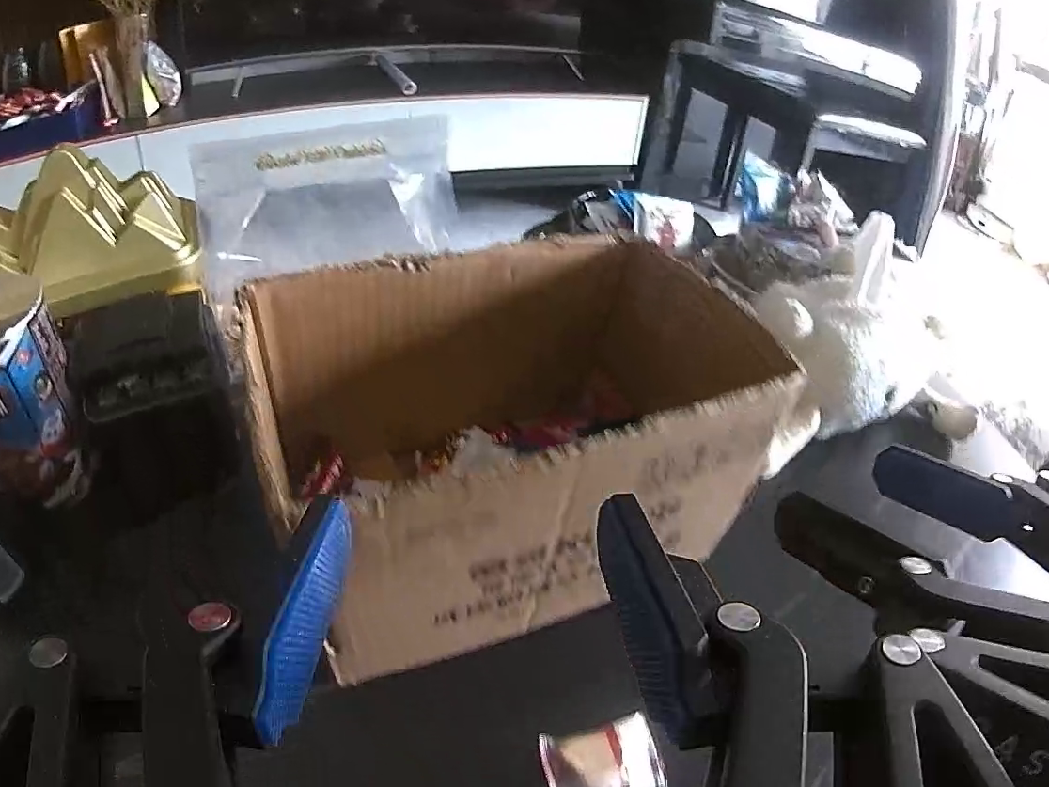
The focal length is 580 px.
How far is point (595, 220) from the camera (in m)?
0.530
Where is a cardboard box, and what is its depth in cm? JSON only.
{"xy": [378, 359], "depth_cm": 31.8}
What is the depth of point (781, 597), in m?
0.305
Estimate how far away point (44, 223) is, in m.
0.326
